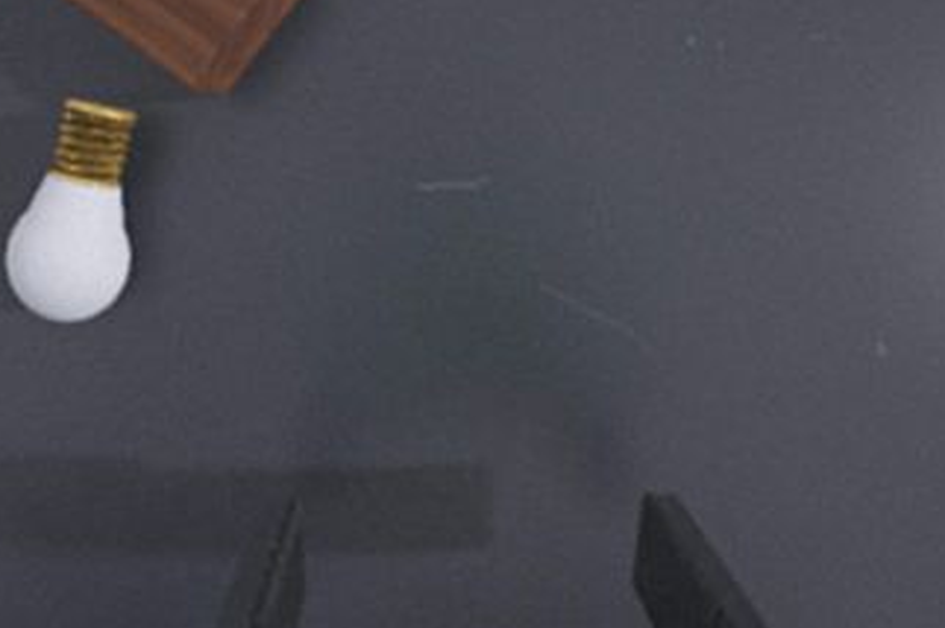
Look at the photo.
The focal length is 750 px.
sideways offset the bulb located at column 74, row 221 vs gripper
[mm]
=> left: 70
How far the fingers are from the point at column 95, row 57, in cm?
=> 12.0
